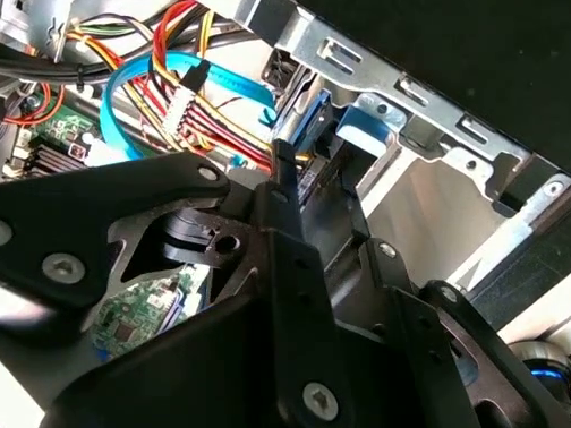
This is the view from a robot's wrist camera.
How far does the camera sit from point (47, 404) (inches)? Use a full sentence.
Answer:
In this image, the depth of point (47, 404) is roughly 2.4 in.
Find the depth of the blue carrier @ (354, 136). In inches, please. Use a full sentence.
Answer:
Relative to the camera, the blue carrier @ (354, 136) sits at a depth of 5.7 in.
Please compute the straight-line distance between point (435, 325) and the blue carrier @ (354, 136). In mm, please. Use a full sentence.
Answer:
Point (435, 325) and the blue carrier @ (354, 136) are 68 mm apart.
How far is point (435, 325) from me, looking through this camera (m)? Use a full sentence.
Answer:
Along the camera's viewing axis, point (435, 325) is 0.098 m out.
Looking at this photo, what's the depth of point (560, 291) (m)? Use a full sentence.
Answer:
Measured from the camera, point (560, 291) is 0.374 m away.
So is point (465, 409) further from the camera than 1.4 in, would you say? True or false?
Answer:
true
